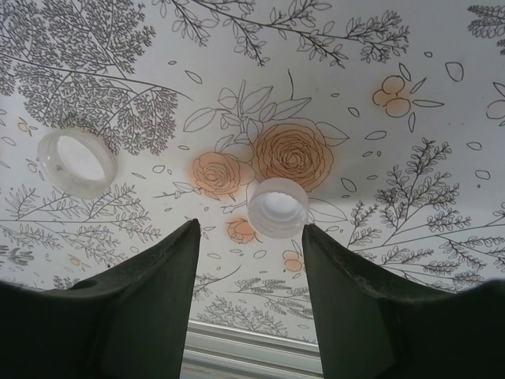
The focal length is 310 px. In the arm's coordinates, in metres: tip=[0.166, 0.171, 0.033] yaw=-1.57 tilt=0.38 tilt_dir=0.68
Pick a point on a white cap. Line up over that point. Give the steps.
White cap: pixel (278, 207)
Going straight down, the gripper lands at: (256, 213)
Error right in the picture ≈ 0.010 m
Error up in the picture ≈ 0.004 m
Picture right, in the arm's axes = (cos(yaw), sin(yaw)) = (cos(-1.57), sin(-1.57)) = (0.001, -1.000)
Picture up, in the arm's axes = (-sin(yaw), cos(yaw)) = (1.000, 0.001)
Move = error right × picture right + error up × picture up = 0.010 × (0.001, -1.000) + 0.004 × (1.000, 0.001) = (0.004, -0.010) m
Target = tip + move = (0.166, 0.171) + (0.004, -0.010) = (0.170, 0.161) m
Length of the move = √(0.004² + (-0.010)²) = 0.011 m
Already lined up (within 0.02 m)? 0.011 < 0.02, so yes
